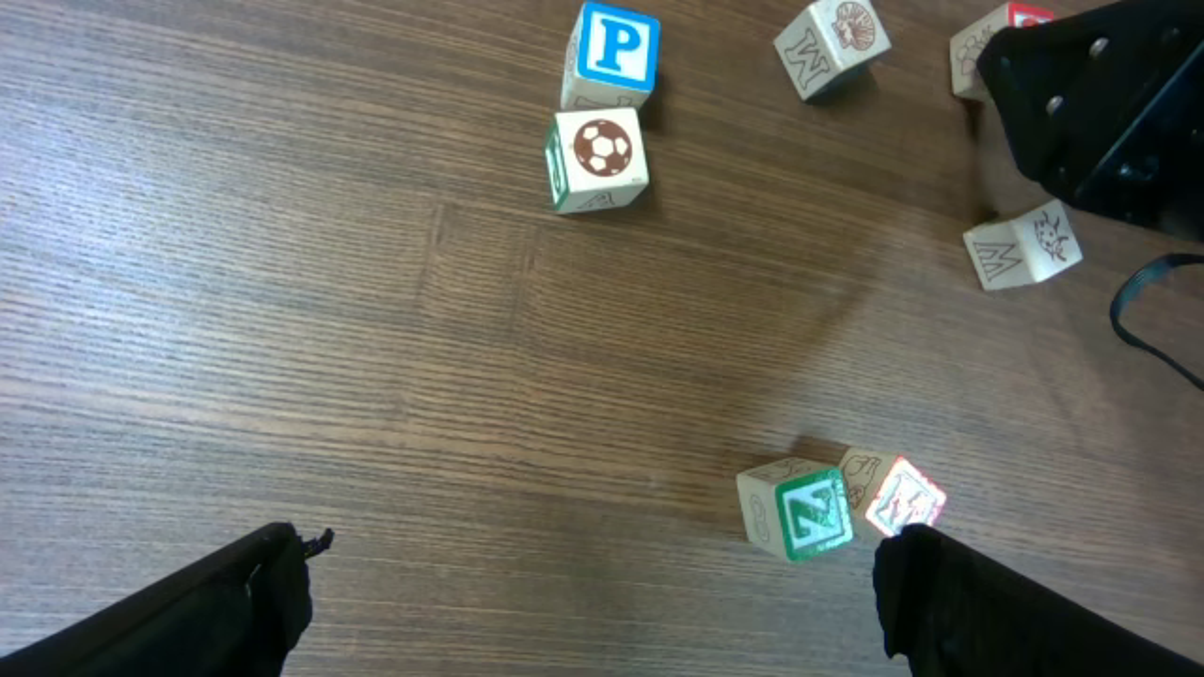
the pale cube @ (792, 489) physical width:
0.04 m
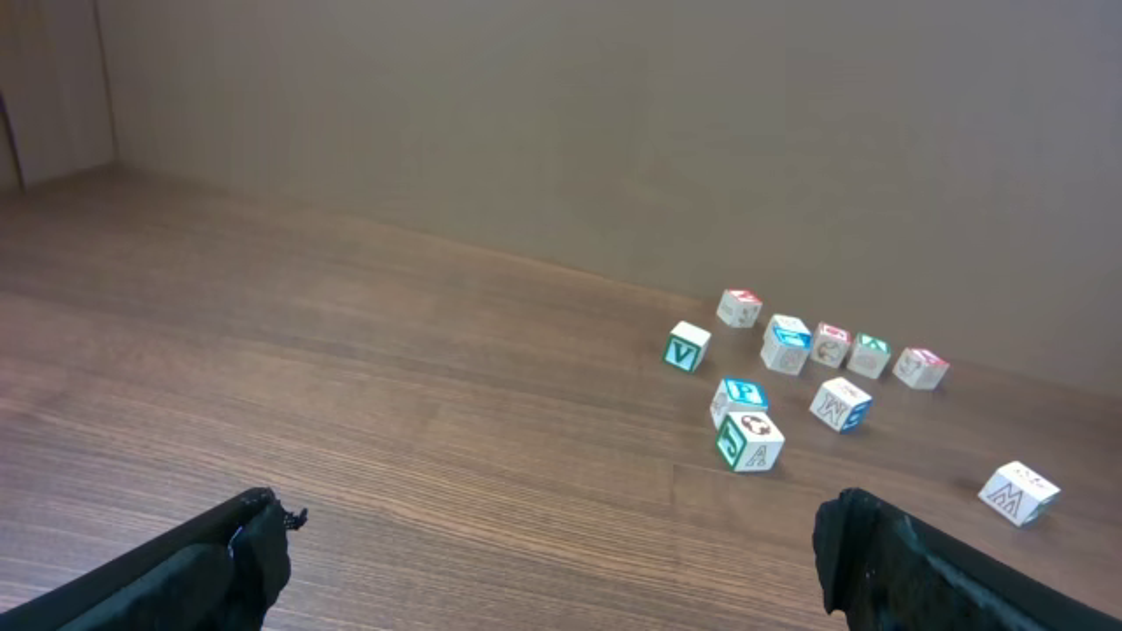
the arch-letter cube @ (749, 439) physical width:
0.04 m
